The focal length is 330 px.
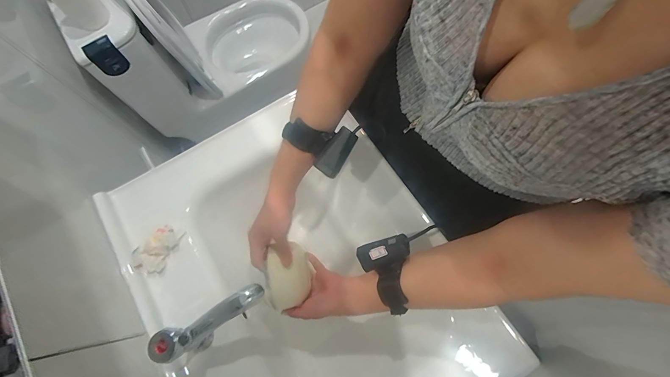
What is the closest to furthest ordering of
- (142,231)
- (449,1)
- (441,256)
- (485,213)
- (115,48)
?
(449,1) < (441,256) < (485,213) < (142,231) < (115,48)

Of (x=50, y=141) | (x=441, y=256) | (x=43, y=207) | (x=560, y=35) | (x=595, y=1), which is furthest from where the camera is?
(x=43, y=207)

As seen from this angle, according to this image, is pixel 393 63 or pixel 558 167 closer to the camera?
pixel 558 167

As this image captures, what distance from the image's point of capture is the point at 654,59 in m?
0.16

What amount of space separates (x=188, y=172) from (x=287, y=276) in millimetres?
264

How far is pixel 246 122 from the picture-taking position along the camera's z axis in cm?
61.8

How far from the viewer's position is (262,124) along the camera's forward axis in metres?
0.62

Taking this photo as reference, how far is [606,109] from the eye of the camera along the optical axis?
18.6 centimetres

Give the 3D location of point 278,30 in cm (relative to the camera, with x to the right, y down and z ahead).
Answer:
(-23.6, -65.7, 135.0)

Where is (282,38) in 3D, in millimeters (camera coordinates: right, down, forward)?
(-221, -629, 1366)

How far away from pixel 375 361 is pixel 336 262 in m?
0.19

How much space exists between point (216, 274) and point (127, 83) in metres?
0.65

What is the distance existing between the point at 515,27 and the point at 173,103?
40.61 inches

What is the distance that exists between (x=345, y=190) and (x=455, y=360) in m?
0.32

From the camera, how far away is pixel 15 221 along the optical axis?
3.319ft

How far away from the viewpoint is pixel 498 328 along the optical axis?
1.648 ft

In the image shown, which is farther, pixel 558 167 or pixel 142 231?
pixel 142 231

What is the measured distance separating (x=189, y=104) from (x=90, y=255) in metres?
0.64

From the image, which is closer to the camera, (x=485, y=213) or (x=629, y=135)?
(x=629, y=135)

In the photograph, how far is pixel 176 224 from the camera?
0.56 m

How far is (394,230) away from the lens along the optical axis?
0.56 meters

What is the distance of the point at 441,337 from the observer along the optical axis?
0.51 metres

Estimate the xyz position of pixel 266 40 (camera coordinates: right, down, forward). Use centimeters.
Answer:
(-28.3, -60.9, 133.9)
